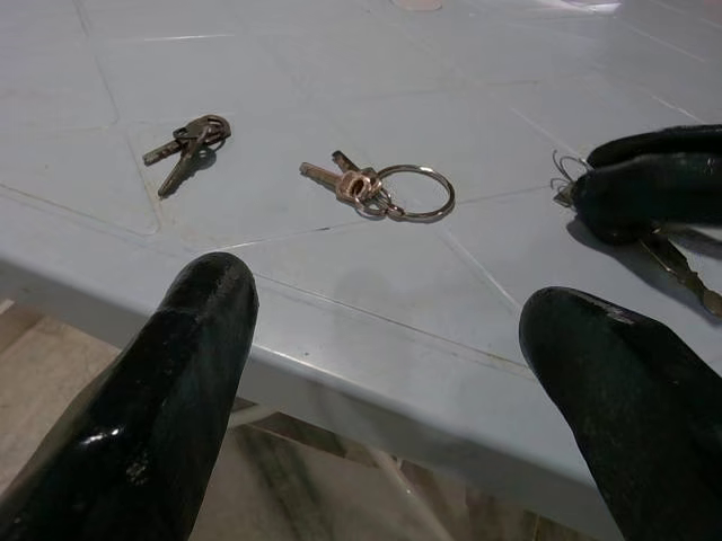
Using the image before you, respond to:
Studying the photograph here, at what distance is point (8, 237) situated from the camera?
0.638ft

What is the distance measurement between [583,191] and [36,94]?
1.008 feet

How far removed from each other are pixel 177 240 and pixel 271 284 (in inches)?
1.93

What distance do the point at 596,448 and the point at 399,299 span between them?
111 millimetres

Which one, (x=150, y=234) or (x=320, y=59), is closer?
(x=150, y=234)

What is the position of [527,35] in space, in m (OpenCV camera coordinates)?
(0.136, -0.197, 0.384)

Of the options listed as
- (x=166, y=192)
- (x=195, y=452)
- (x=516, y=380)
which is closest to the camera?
(x=195, y=452)

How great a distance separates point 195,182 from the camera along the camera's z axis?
0.225 metres

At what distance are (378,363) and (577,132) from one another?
0.205m

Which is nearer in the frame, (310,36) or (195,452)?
(195,452)

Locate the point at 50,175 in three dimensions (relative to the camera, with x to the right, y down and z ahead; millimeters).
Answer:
(-153, -46, 223)

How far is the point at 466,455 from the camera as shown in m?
0.149

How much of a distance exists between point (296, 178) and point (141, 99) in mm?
120

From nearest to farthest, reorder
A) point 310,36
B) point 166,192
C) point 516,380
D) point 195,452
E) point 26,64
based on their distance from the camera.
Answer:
point 195,452
point 516,380
point 166,192
point 26,64
point 310,36

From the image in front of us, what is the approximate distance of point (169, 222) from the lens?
206 millimetres

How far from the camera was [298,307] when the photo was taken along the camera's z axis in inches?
7.02

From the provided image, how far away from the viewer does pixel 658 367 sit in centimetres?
6.7

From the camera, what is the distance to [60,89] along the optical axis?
0.274 metres

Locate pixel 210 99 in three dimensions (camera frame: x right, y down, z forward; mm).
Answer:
(-93, -103, 276)

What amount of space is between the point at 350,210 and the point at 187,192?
3.08 inches

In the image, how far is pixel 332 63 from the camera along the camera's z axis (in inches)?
12.64

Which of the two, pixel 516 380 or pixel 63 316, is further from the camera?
pixel 63 316

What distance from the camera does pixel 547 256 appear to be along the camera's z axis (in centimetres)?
20.4
